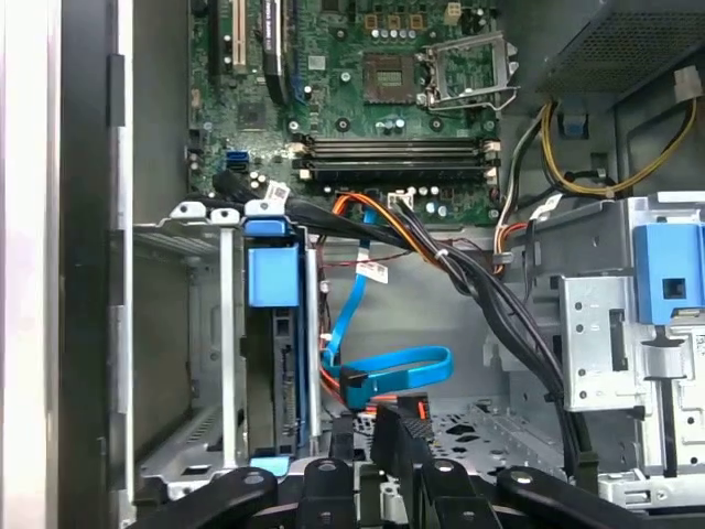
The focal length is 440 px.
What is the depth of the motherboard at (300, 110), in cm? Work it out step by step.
Real size ≈ 24.4 cm
Edges: (190, 108), (498, 114)
Apparent size = √((498 − 190)² + (114 − 108)²) = 308 px
Distance = focal length × real size ÷ apparent size = 440 × 24.4 ÷ 308 = 34.9 cm
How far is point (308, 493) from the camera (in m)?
0.100
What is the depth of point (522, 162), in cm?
35.8
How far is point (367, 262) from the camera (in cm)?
29.3
